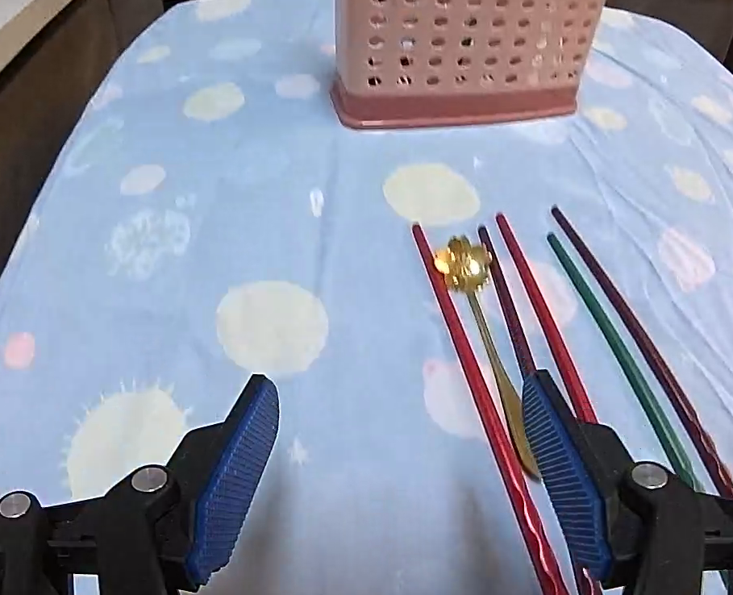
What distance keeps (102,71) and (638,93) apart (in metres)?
0.75

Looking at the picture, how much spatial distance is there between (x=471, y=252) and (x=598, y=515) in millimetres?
172

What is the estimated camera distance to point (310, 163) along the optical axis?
28.6 centimetres

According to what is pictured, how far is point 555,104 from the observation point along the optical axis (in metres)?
0.33

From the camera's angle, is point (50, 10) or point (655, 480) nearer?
point (655, 480)

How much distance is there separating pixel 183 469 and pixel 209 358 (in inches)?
4.90

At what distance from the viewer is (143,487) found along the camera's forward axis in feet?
0.25

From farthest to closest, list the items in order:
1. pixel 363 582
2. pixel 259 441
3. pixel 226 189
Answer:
pixel 226 189
pixel 363 582
pixel 259 441

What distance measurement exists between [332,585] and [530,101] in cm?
31.8

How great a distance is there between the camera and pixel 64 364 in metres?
0.20

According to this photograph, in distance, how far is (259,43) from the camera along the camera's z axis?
38.9 cm

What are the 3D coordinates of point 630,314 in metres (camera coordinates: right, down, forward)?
(0.128, 0.010, 0.218)

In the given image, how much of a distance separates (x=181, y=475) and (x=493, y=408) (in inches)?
5.46

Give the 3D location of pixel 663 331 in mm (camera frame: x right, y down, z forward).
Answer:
(147, 20, 216)

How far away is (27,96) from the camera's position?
0.44m

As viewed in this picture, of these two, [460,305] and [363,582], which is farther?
[460,305]

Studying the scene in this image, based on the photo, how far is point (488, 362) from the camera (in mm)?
208

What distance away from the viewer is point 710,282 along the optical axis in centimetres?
23.5

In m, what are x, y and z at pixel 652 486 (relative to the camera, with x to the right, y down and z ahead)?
(0.048, 0.034, 0.071)

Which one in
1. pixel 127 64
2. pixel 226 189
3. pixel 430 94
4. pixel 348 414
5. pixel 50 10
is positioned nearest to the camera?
pixel 348 414

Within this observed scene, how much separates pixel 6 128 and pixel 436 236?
47.3 cm

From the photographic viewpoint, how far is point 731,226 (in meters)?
0.27

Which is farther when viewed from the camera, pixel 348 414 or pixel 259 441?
pixel 348 414
